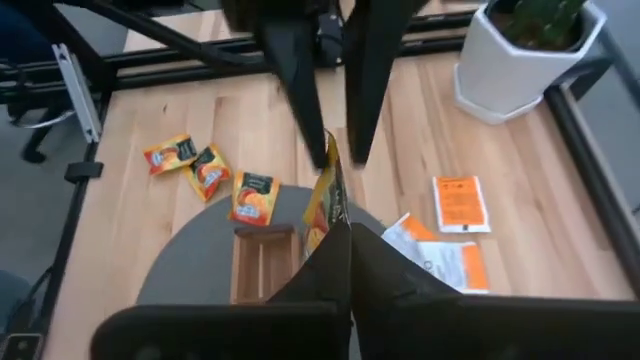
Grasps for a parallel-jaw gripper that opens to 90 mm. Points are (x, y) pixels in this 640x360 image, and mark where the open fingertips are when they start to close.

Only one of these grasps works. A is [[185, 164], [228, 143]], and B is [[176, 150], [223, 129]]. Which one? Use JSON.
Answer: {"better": "A", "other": "misses"}

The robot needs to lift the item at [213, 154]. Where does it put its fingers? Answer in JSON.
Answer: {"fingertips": [[186, 185], [238, 157]]}

